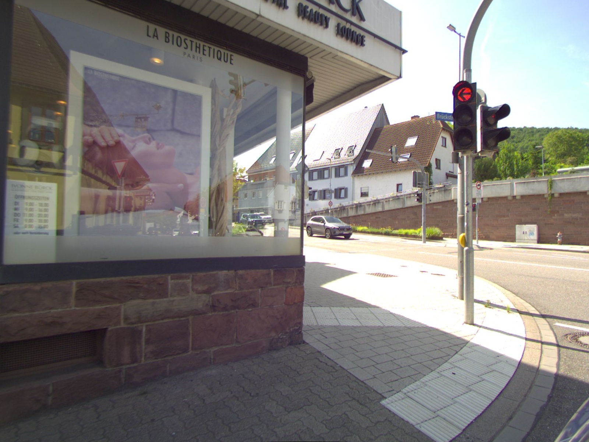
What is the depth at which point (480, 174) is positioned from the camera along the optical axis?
118 feet

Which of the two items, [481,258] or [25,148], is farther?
[481,258]

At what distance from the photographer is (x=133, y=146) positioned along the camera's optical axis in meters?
3.62

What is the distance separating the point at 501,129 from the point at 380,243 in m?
17.7

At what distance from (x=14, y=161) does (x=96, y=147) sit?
625mm

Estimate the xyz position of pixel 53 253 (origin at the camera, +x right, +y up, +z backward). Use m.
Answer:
(-1.81, -0.23, -2.83)

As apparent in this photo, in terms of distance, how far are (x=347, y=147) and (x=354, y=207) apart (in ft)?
40.3

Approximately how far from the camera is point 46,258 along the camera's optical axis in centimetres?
280

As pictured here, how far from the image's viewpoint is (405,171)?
4099 cm

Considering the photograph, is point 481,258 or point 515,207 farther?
point 515,207

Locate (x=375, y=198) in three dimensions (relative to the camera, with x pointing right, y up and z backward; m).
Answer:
(8.60, 2.29, -38.28)

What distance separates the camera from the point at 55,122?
3.24 m

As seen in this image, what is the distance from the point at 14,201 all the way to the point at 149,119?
1.34m

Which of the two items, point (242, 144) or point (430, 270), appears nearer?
point (242, 144)

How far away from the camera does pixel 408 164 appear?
40.3 meters

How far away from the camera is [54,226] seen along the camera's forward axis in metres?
3.25

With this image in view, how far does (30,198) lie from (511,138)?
2123 inches

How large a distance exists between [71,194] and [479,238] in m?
31.6

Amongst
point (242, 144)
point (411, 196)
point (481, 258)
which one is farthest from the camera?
point (411, 196)

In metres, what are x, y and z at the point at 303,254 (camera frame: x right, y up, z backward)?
(0.39, -1.24, -14.25)

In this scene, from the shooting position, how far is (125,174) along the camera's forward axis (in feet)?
11.7

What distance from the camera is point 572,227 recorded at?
24632 mm

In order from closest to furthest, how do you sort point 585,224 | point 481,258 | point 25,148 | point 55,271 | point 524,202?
1. point 55,271
2. point 25,148
3. point 481,258
4. point 585,224
5. point 524,202
